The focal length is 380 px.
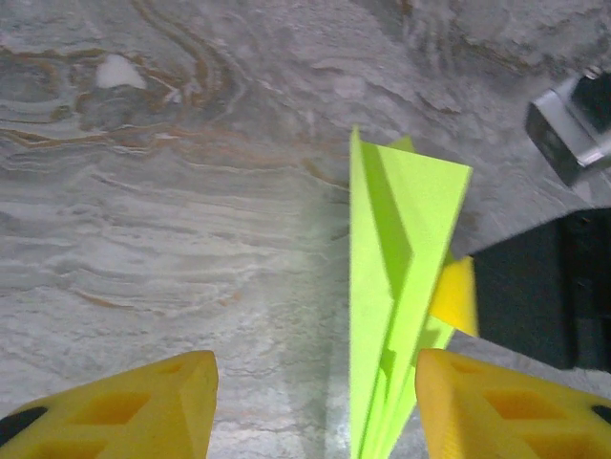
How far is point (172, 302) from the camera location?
0.616 ft

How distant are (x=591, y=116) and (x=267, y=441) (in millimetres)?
219

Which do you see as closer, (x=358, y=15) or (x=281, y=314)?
(x=281, y=314)

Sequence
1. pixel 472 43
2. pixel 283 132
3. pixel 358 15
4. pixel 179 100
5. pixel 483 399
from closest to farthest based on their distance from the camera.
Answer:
pixel 483 399
pixel 179 100
pixel 283 132
pixel 358 15
pixel 472 43

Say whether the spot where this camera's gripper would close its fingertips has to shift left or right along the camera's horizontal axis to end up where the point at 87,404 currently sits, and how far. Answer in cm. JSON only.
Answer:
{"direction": "left", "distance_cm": 4.1}

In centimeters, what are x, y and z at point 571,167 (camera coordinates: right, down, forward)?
(12.2, -2.9, 17.4)

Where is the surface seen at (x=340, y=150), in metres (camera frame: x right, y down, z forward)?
(0.019, -0.049, 0.234)

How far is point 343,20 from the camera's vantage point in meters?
0.244

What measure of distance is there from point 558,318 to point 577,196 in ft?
0.775

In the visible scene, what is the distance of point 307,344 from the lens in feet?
0.702

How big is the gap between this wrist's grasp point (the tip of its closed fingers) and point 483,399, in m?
0.040

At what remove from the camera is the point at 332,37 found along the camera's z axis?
23.9 cm

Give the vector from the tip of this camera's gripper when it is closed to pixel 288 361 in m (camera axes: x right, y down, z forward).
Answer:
(-0.013, 0.038, 0.116)

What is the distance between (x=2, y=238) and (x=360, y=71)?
0.709ft

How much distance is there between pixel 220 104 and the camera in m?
0.207

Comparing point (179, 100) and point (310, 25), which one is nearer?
point (179, 100)

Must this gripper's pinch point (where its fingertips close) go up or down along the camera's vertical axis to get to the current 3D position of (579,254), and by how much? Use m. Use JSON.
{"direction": "up", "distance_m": 0.025}

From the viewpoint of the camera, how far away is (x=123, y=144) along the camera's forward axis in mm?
185

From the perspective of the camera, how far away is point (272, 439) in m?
0.201

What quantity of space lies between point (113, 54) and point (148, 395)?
181 millimetres

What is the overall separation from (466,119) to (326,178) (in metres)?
0.129

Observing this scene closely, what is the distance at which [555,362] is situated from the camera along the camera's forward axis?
0.466 feet

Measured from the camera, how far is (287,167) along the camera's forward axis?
0.719 feet

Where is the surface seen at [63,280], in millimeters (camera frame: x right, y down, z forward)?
(-113, 23, 170)

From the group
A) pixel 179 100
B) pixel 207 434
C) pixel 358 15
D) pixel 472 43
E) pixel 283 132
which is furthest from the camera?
pixel 472 43

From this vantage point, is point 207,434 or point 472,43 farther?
point 472,43

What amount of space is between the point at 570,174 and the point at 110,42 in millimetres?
237
